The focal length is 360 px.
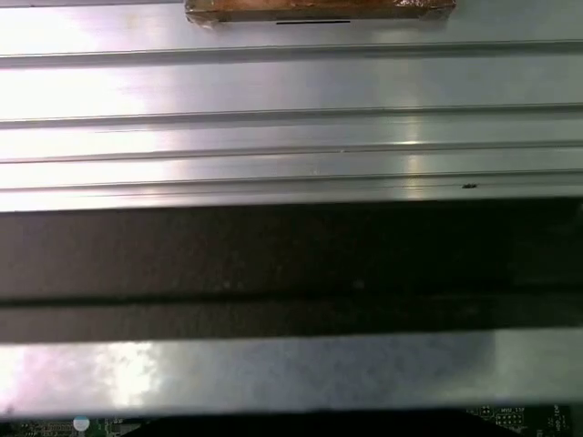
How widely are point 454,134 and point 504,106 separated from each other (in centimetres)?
3.4

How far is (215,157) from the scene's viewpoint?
214 millimetres

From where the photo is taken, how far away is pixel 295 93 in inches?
8.38

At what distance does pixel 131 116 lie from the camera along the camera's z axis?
0.21 m

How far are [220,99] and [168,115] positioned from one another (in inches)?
1.28

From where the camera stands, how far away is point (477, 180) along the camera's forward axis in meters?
0.22

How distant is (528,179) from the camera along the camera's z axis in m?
0.22

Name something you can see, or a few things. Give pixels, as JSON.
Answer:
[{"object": "case wall", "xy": [291, 264]}]

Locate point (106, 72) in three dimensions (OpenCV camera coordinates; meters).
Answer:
(-0.109, -0.089, 0.213)

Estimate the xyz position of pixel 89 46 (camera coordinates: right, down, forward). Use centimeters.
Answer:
(-11.9, -10.4, 21.3)

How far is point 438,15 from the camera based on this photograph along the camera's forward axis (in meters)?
0.21

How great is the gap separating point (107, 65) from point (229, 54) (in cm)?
7.3

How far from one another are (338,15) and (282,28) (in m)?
0.03

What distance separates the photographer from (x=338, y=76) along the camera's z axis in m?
0.21

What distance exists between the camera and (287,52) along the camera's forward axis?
0.702 feet
